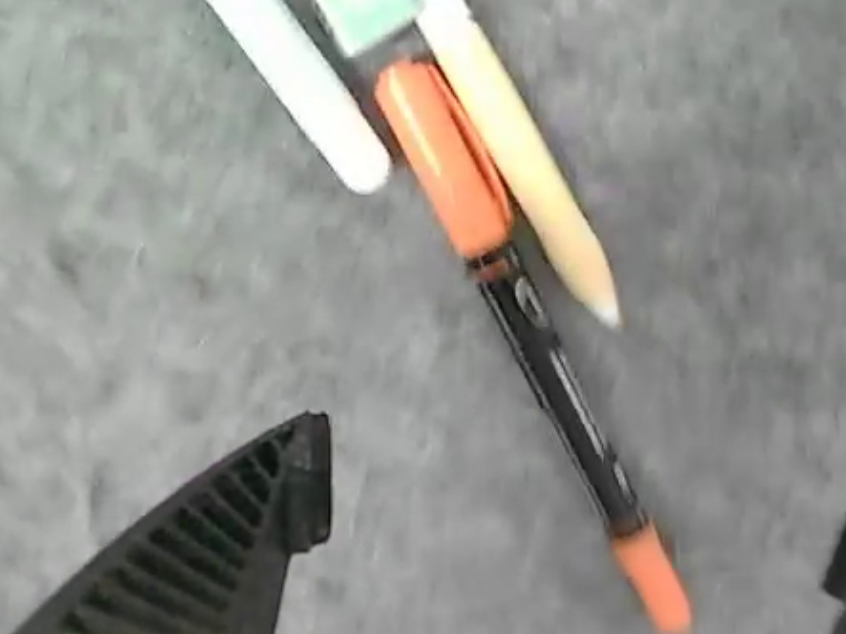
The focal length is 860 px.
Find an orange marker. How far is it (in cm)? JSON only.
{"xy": [445, 159], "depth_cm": 18.1}
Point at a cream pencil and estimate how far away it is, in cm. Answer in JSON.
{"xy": [524, 188], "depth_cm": 18.7}
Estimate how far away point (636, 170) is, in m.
0.194
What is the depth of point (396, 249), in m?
0.192
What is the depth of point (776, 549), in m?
0.211
